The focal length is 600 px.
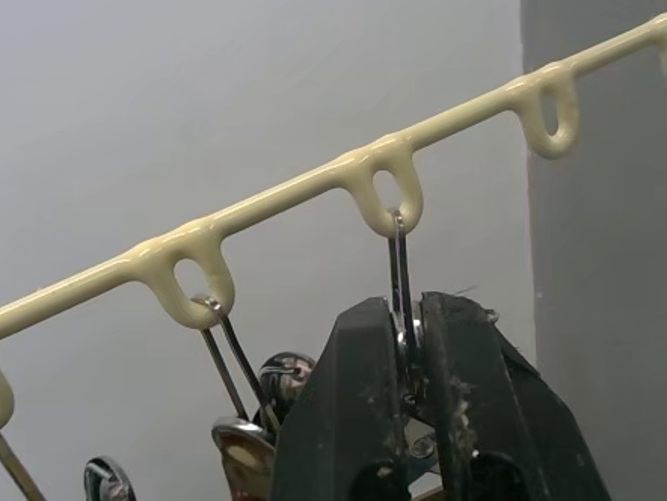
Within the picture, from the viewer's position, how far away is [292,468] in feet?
0.219

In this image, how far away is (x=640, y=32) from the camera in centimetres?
16.0

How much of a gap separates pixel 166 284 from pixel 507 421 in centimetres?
7.4

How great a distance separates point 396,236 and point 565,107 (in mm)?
62

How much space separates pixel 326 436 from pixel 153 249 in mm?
62

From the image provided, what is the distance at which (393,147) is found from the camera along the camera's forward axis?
0.124 metres

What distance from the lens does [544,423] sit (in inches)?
2.71

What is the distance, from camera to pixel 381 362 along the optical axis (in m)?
0.079

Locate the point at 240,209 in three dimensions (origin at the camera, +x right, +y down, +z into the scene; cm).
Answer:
(-1.8, -0.8, 11.9)

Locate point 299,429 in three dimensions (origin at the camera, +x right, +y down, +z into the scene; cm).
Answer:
(-0.4, 2.2, 7.1)

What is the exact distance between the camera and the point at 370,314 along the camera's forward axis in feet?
0.309

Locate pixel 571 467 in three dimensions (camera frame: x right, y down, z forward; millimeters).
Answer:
(26, 24, 63)

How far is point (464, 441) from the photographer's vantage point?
0.215 ft

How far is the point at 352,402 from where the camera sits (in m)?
0.072

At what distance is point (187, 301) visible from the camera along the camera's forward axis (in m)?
0.122
